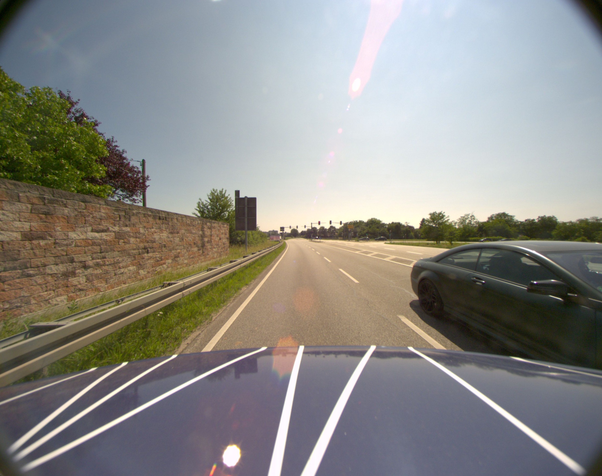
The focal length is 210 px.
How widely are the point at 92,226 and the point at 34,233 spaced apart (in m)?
1.05

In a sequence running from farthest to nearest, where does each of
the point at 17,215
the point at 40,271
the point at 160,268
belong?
the point at 160,268
the point at 40,271
the point at 17,215

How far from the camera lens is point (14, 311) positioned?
337 centimetres

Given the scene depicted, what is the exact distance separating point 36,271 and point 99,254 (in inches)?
46.7

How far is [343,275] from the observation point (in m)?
8.98

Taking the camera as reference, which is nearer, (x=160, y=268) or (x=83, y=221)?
(x=83, y=221)

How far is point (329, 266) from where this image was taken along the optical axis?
473 inches

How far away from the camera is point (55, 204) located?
389 cm

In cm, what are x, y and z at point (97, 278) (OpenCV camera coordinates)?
(-461, 86, 477)

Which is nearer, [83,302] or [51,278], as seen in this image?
[51,278]

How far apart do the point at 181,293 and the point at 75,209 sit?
2.86 meters

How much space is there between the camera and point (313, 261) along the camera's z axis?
1407 centimetres

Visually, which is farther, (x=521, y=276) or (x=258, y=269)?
(x=258, y=269)

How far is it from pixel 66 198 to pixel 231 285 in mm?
4458

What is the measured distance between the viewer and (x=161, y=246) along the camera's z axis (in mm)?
7042

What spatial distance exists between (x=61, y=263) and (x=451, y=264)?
7.09m

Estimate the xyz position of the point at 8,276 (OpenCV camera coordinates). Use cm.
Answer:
(-454, 56, 326)

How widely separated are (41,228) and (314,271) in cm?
846

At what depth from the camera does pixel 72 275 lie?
423 centimetres

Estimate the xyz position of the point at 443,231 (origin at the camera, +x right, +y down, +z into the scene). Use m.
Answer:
(29.44, -1.82, 43.98)

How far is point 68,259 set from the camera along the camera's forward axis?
4.14 m

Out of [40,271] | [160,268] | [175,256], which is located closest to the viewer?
[40,271]

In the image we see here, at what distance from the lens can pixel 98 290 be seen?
188 inches
